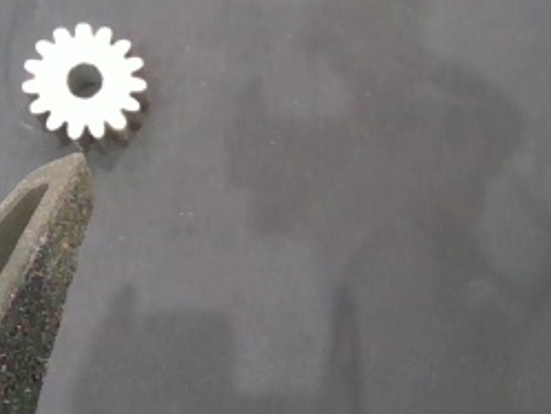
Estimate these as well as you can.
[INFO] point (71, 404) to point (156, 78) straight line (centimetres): 15.3
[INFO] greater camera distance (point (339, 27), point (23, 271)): point (339, 27)
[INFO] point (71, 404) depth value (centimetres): 32.0
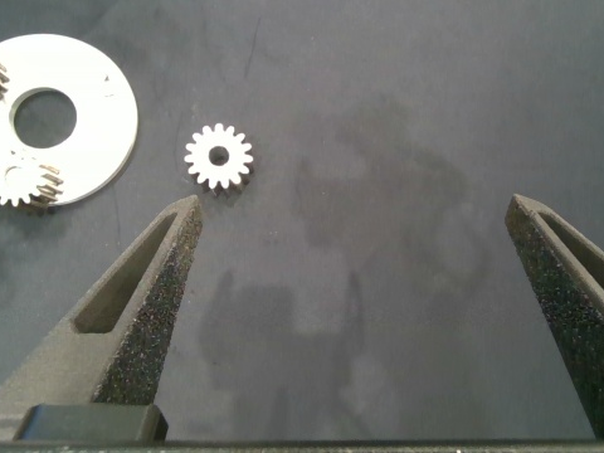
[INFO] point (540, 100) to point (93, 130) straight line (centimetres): 39.0
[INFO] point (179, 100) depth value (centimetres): 34.3
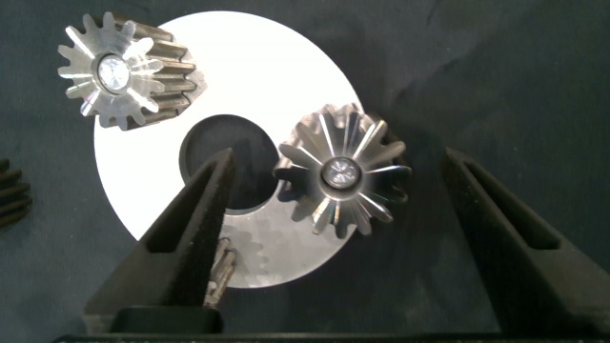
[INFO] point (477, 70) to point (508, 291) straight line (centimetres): 9.2
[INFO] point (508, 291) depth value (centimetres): 8.4
